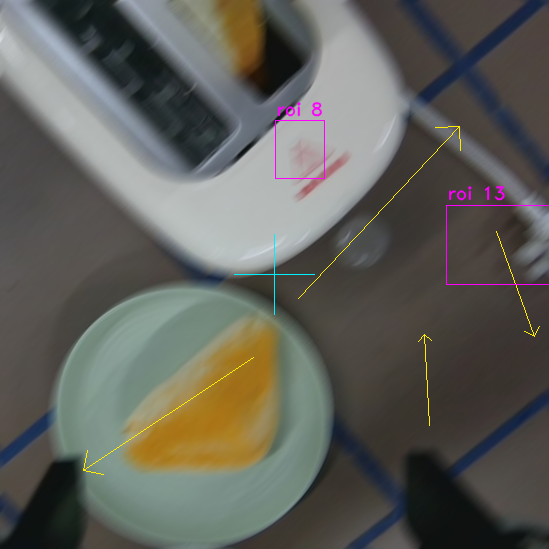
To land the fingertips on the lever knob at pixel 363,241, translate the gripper 10.5 cm right, 6.1 cm up and 22.9 cm forward.
